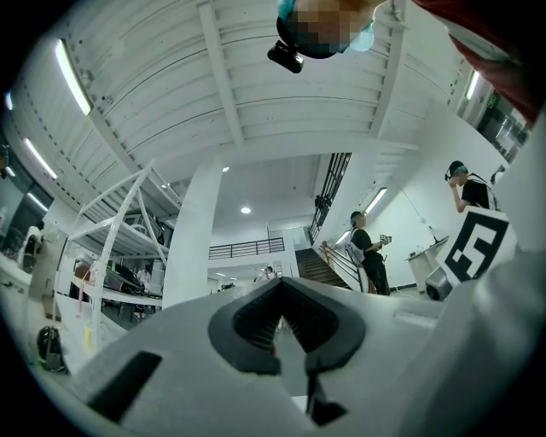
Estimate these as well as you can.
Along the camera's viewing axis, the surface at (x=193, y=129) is one hundred thirty-two centimetres out.
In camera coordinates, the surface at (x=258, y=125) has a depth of one hundred fifty-six centimetres.
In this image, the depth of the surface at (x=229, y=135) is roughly one hundred fifty-eight centimetres.
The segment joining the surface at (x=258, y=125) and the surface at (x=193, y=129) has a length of eighty-eight centimetres.
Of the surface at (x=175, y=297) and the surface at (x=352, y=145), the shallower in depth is the surface at (x=175, y=297).
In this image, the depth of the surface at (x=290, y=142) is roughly one hundred sixty-eight centimetres.
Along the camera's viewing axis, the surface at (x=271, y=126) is one hundred fifty-nine centimetres out.
